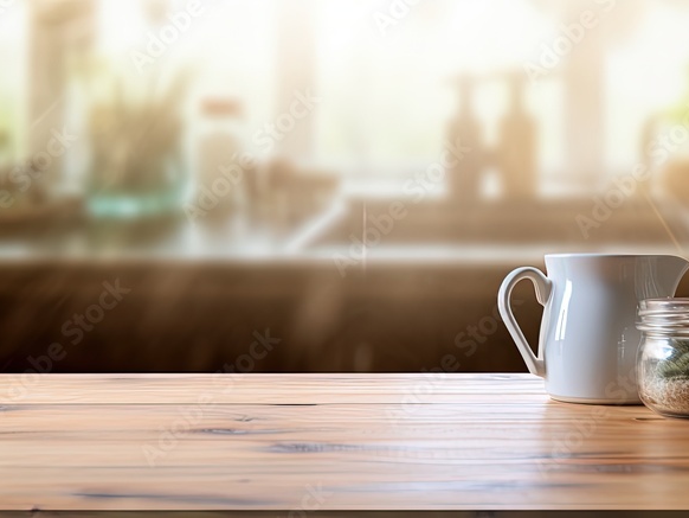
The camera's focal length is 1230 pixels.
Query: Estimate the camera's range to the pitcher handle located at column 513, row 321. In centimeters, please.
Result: roughly 95.5 cm
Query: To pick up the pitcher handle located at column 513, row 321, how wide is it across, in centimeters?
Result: roughly 3.5 cm
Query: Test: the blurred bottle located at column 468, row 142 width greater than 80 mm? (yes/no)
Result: no
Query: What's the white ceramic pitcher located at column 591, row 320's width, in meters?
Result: roughly 0.118 m
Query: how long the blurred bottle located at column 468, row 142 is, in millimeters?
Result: roughly 176 mm
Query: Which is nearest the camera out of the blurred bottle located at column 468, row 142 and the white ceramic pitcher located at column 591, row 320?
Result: the white ceramic pitcher
